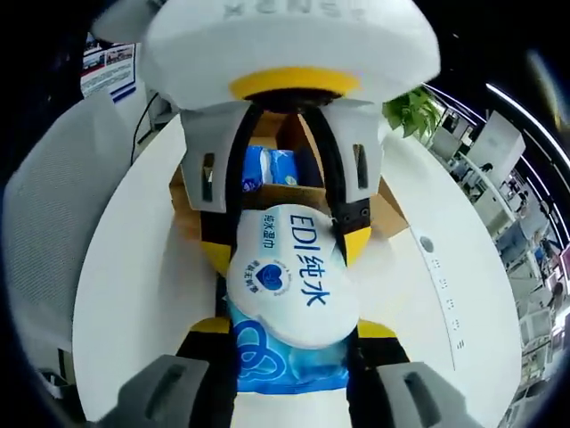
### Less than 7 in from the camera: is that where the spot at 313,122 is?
Yes

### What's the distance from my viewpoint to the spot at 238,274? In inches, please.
Close to 3.8 in.

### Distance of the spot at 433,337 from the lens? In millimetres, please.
It's about 190 mm away.

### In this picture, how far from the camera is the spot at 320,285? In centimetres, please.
It's roughly 9.6 cm from the lens.

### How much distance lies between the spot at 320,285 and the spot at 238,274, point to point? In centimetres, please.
Best guess: 4.4 cm.

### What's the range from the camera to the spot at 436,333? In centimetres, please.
Estimated at 19.5 cm.

